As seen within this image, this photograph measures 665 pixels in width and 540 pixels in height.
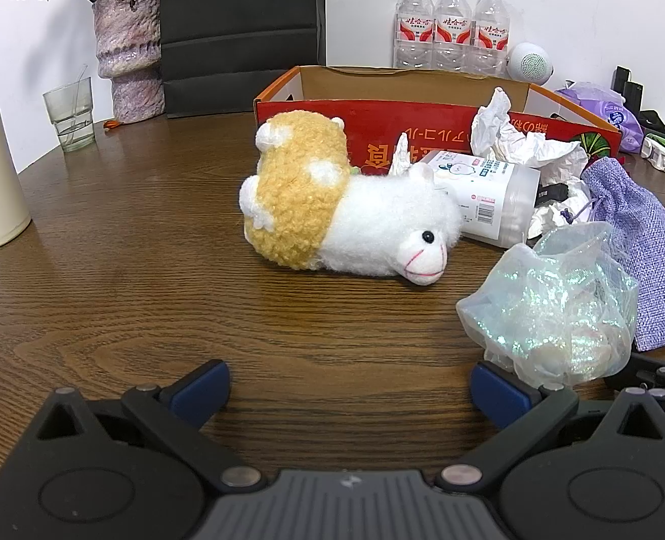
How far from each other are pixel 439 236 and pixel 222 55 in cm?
47.9

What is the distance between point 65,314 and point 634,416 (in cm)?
27.0

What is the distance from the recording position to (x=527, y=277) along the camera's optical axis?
11.9cm

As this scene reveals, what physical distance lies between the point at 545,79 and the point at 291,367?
620mm

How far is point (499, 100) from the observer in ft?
0.71

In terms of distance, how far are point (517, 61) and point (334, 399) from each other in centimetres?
60.5

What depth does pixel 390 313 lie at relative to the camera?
0.19 metres

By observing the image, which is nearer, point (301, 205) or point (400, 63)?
point (301, 205)

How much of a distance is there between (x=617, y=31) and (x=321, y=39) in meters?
0.57

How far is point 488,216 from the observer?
210 mm

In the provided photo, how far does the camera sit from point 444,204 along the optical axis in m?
0.19

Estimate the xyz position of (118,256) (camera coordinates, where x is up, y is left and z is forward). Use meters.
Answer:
(0.010, 0.151, 0.235)

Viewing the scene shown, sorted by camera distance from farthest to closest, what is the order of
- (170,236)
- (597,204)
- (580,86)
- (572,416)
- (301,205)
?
1. (580,86)
2. (170,236)
3. (597,204)
4. (301,205)
5. (572,416)

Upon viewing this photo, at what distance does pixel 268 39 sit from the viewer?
46.6 centimetres

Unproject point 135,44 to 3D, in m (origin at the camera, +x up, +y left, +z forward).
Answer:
(0.362, 0.323, 0.468)

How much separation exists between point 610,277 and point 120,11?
68.3 centimetres

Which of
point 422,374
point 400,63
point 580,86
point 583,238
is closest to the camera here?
point 583,238

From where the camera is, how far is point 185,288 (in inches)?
8.12

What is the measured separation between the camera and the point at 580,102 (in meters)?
0.40

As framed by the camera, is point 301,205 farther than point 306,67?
No

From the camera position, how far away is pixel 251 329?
18.1 cm

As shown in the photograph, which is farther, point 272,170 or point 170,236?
point 170,236

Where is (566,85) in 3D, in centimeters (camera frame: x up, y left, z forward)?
(34.0, -42.2, 53.2)
